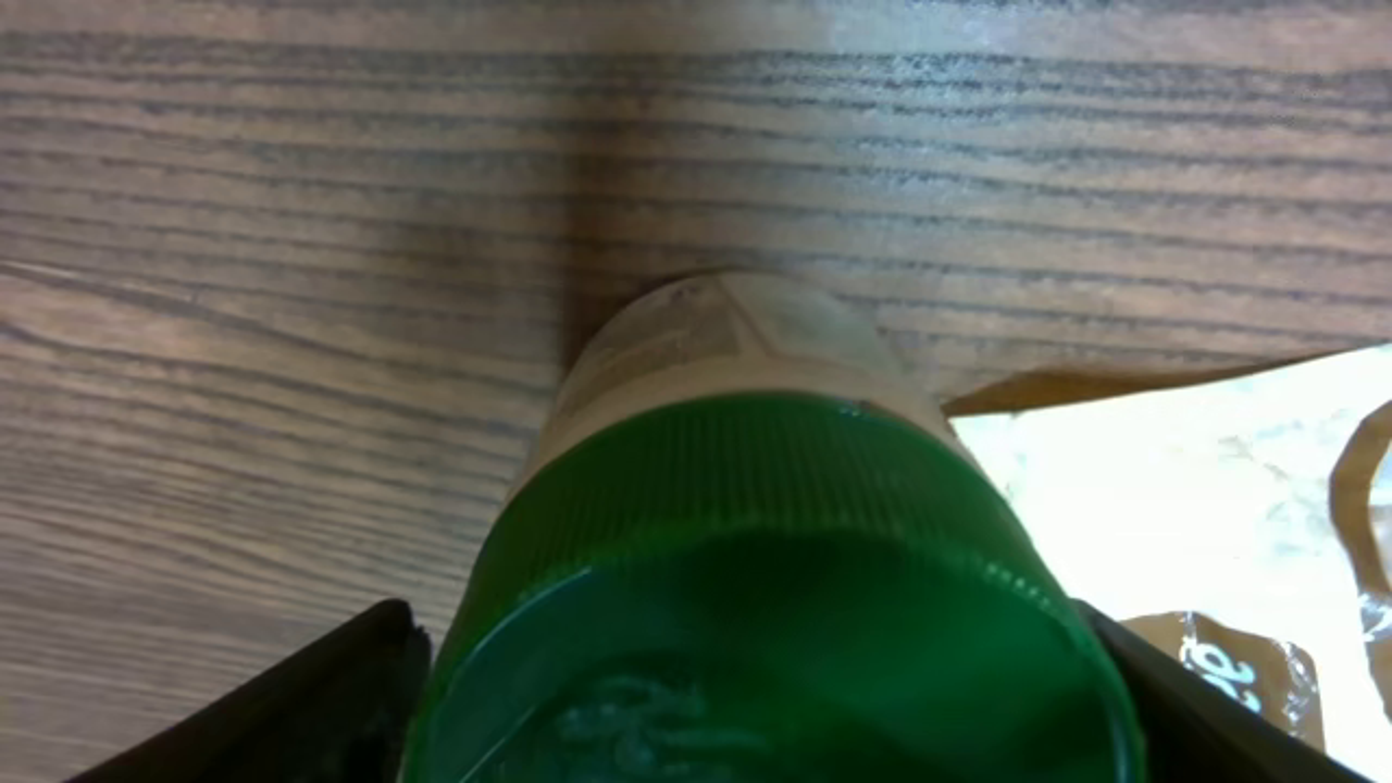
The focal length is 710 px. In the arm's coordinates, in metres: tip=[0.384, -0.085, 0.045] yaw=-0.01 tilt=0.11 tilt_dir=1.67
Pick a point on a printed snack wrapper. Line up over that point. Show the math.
Printed snack wrapper: pixel (1201, 492)
Going straight down, the gripper lands at: (698, 473)
Gap right in the picture ~ 0.094 m
Gap up in the picture ~ 0.004 m
Picture right, in the arm's axes = (cos(yaw), sin(yaw)) = (cos(-0.01), sin(-0.01)) = (1.000, -0.010)
Picture up, in the arm's axes = (-sin(yaw), cos(yaw)) = (0.010, 1.000)
Move = gap right * picture right + gap up * picture up = 0.094 * (1.000, -0.010) + 0.004 * (0.010, 1.000) = (0.094, 0.003) m
New position = tip + move = (0.384, -0.085) + (0.094, 0.003) = (0.478, -0.082) m
Length of the move = sqrt(0.094**2 + 0.003**2) = 0.094 m
Already lined up (within 0.02 m)? 0.094 >= 0.02, so no
